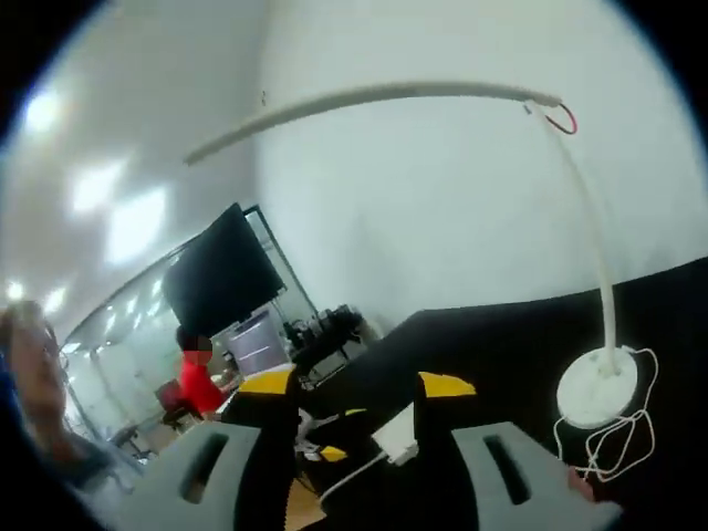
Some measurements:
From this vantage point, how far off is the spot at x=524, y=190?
0.418 m.
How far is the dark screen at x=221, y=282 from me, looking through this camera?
0.792 m.
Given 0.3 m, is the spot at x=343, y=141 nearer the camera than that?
No.
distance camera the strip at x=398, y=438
0.326 m.
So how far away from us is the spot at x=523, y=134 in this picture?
0.346 m.
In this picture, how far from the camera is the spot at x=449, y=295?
0.815 m.
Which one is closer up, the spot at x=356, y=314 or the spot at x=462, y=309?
The spot at x=462, y=309.
